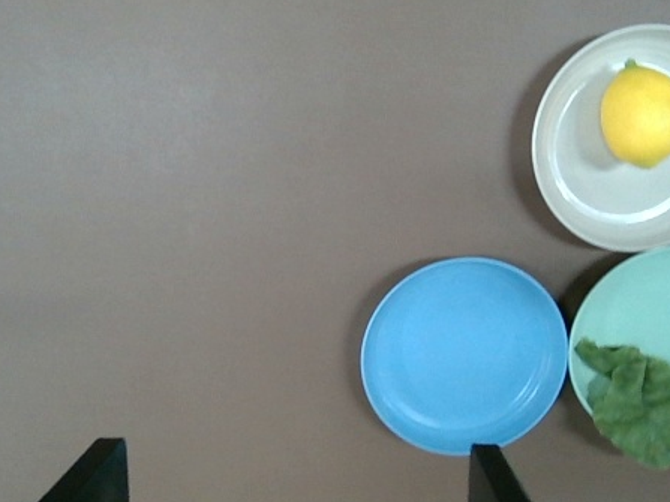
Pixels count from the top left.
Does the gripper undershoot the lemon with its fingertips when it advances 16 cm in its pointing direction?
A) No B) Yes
B
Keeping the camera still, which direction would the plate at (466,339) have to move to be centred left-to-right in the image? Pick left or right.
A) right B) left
B
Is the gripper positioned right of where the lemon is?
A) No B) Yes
A
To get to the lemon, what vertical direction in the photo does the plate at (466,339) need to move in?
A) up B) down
A
